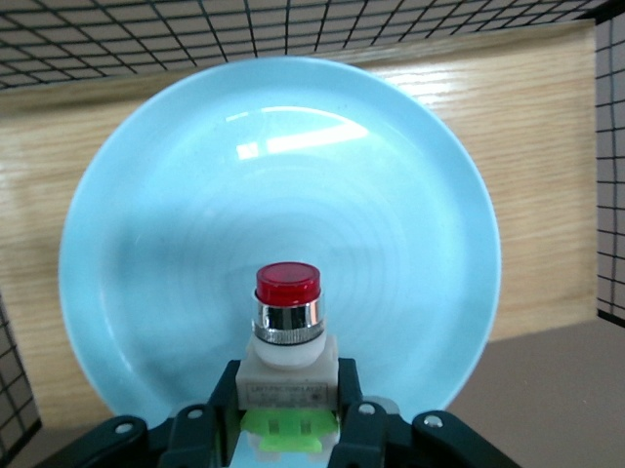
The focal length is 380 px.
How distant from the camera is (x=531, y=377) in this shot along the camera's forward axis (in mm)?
401

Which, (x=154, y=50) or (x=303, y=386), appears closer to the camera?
(x=303, y=386)

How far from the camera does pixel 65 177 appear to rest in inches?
6.15

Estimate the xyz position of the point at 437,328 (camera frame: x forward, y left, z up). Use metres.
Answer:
(0.182, -0.058, -0.043)

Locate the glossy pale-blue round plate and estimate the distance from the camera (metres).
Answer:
(147, 245), 0.162 metres

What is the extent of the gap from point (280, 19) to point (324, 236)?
3.98 inches

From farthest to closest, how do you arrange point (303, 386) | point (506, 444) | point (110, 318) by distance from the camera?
point (506, 444) > point (110, 318) > point (303, 386)

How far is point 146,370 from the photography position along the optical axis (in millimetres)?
170

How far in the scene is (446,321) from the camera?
18.1 centimetres

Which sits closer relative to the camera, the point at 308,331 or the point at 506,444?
the point at 308,331

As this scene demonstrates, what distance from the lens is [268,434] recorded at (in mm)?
143

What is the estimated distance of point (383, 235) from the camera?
174mm

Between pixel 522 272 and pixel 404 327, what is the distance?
0.225 feet

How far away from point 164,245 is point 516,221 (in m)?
0.167

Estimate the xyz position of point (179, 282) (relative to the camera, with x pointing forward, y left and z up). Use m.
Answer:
(0.167, 0.060, -0.019)

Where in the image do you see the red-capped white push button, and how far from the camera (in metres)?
(288, 323), 0.134 metres

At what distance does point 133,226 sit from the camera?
15.9 centimetres

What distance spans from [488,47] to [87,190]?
184mm

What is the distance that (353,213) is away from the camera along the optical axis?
0.558ft
